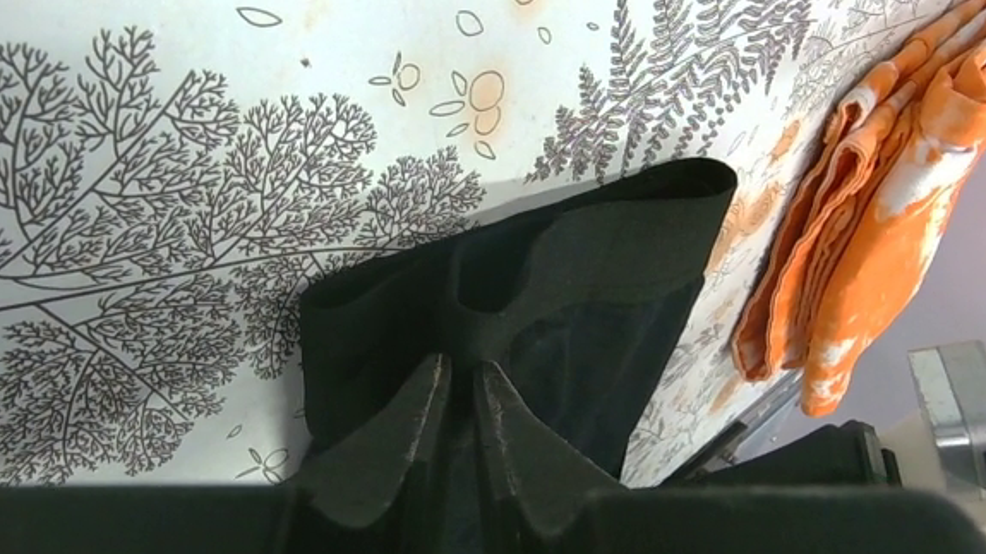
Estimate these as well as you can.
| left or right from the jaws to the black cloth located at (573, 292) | right |
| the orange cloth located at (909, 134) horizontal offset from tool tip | right 21.6 centimetres |
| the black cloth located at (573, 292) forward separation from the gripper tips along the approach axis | 5.5 centimetres |
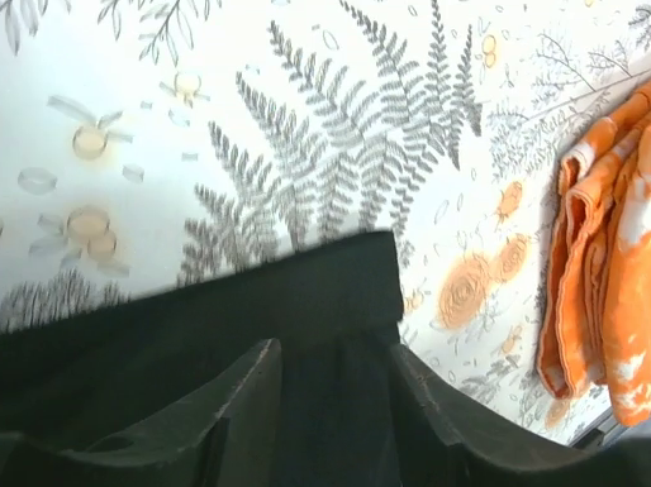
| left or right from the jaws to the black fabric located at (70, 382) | left |
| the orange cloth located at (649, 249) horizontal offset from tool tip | right 17.6 centimetres |
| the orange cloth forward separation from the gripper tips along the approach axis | 11.4 centimetres |
